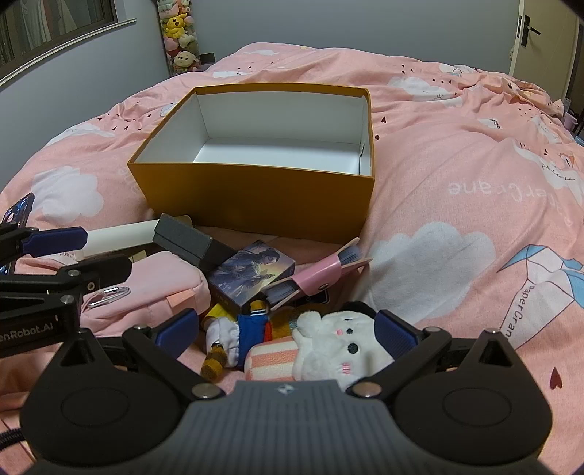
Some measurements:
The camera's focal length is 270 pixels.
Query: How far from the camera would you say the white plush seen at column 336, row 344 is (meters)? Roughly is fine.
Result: 0.18 meters.
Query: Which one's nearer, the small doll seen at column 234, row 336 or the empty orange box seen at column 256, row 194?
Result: The small doll is the nearer one.
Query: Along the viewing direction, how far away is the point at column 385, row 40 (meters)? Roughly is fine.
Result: Looks like 1.44 meters.
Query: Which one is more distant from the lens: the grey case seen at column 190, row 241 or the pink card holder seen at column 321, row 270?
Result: The grey case.
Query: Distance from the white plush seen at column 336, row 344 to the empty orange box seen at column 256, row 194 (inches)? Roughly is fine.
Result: About 7 inches.
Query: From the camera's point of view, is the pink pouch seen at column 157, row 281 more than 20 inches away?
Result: no
